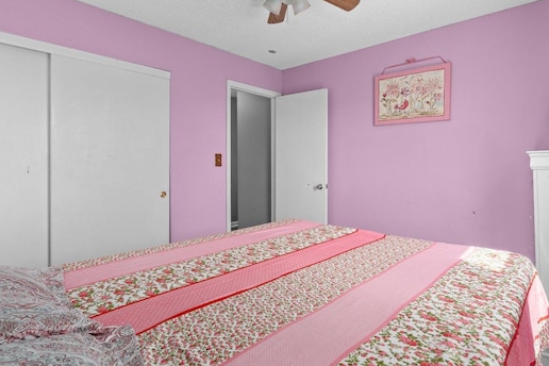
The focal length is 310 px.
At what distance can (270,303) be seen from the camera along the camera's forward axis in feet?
3.60

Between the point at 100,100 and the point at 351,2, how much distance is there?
2.05 metres

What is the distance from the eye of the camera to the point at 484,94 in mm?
2476

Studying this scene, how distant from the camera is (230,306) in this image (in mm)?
1076

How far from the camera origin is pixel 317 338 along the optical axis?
0.89m

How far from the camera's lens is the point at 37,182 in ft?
7.40

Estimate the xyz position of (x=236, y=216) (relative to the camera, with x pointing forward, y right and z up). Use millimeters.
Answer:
(5396, -649, -571)

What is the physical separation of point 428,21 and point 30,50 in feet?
10.2

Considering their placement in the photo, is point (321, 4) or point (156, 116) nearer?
point (321, 4)

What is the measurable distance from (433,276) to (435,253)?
0.35m

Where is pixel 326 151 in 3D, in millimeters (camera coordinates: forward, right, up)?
(3464, 598, 367)

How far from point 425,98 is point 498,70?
23.3 inches

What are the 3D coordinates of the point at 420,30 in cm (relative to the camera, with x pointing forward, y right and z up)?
(272, 137, 143)

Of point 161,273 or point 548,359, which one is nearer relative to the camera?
point 161,273

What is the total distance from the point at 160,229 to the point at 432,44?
3056 mm

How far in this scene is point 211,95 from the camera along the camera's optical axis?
3.24 meters

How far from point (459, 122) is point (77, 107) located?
10.4 ft

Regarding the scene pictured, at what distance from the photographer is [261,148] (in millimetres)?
4716

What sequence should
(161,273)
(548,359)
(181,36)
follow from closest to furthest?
(161,273), (548,359), (181,36)

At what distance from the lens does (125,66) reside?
2.59 meters

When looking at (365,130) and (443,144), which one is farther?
(365,130)

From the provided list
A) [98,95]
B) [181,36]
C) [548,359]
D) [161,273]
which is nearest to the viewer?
[161,273]

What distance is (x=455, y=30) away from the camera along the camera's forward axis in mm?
2578
